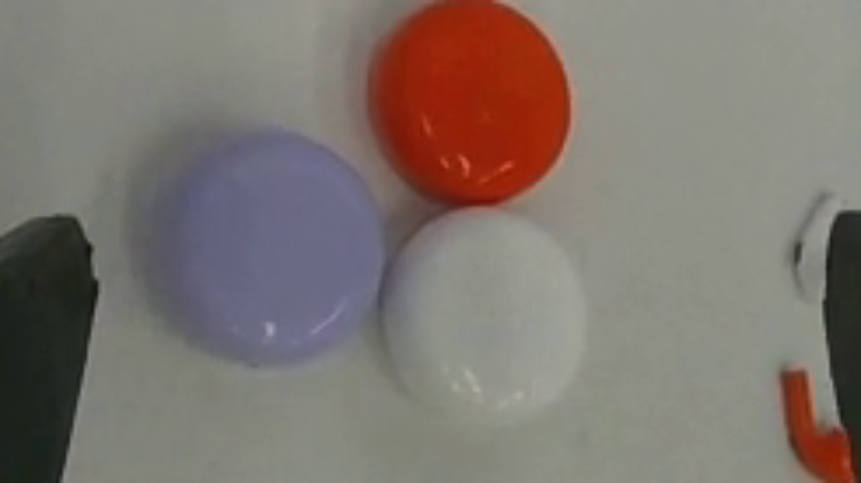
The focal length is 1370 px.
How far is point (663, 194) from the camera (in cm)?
35.3
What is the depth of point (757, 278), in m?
0.36
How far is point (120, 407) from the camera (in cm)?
27.5
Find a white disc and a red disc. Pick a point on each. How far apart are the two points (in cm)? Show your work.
White disc: pixel (488, 295), depth ≈ 30.5 cm
Red disc: pixel (470, 85), depth ≈ 31.1 cm
Gap in the image plane ≈ 4.7 cm
Depth gap = 31.1 - 30.5 = 0.6 cm
Straight-line distance = √(gap in the image plane² + depth gap²) = √(4.7² + 0.6²) = 4.7 cm
